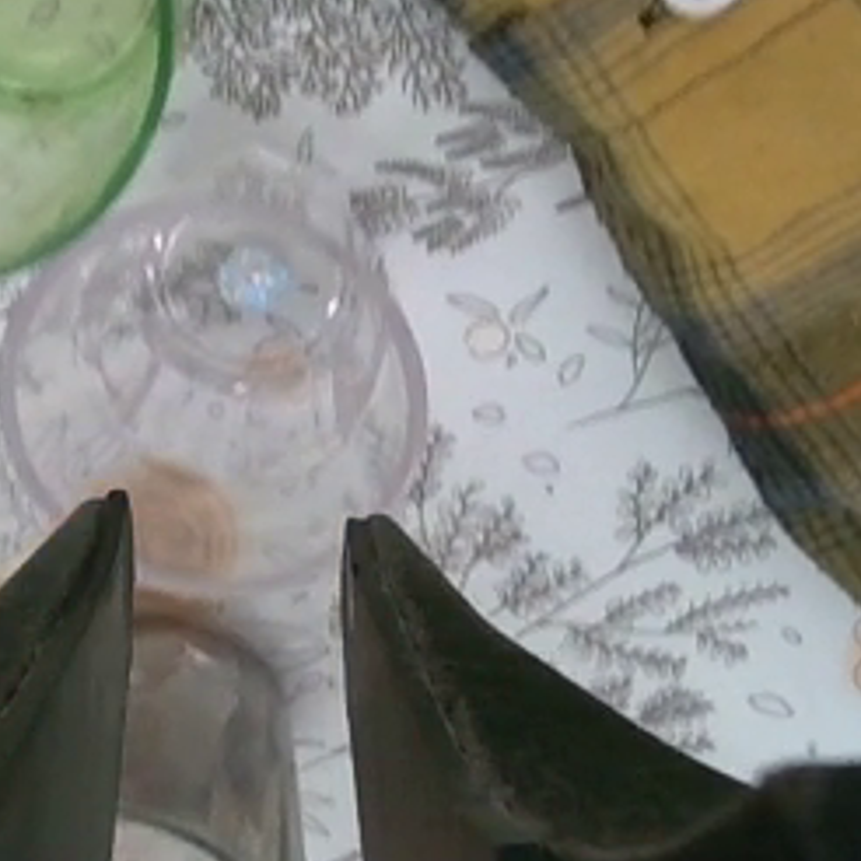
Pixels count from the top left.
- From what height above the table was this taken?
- Approximately 25.4 centimetres.
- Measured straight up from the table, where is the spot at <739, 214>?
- Approximately 3.4 centimetres.
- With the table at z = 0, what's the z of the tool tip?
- Approximately 12.4 centimetres.
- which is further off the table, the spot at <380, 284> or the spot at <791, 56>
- The spot at <791, 56>.
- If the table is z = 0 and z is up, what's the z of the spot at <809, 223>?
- Approximately 3.3 centimetres.
